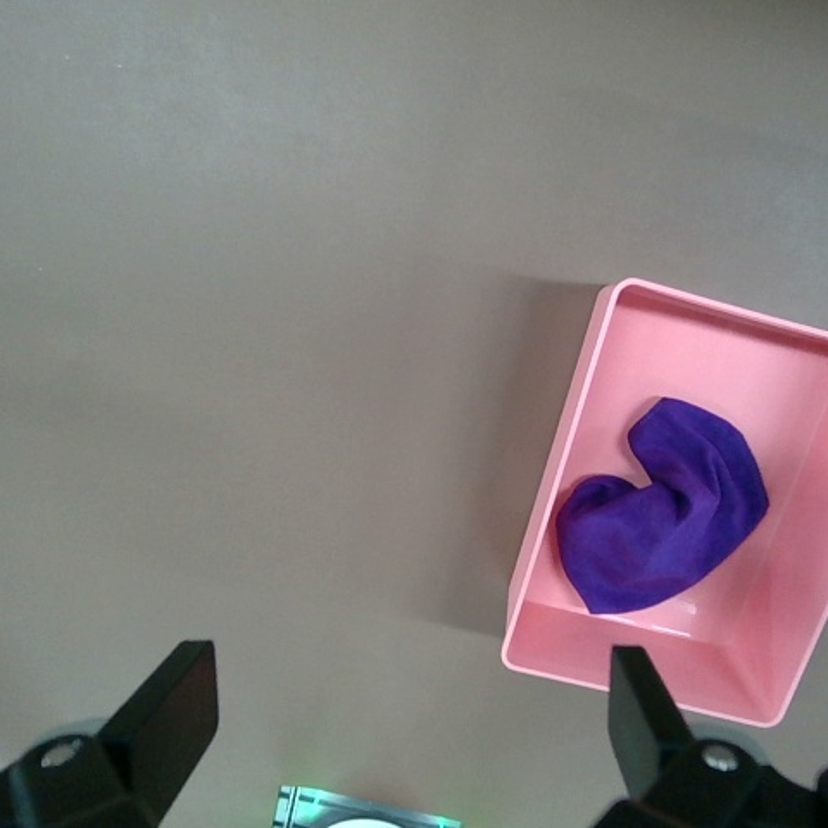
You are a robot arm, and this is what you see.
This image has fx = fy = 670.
How wide does the hand have to open to take the cloth (cm)? Leave out the unit. 11.7
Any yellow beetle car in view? Nope.
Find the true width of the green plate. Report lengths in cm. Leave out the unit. No green plate in this image.
